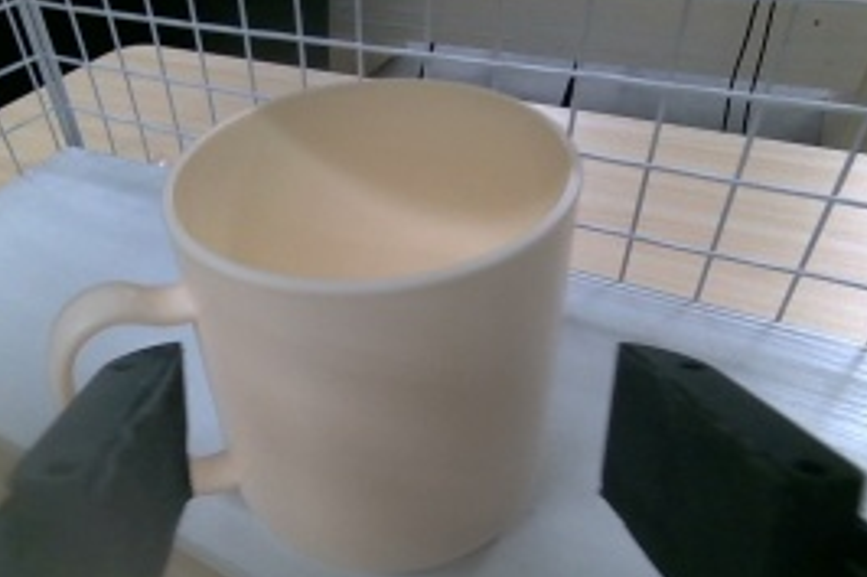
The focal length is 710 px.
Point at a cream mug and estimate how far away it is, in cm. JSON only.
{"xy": [373, 200], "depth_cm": 18.3}
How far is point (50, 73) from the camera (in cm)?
35.9
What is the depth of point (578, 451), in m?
0.195
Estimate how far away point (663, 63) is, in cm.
150.3
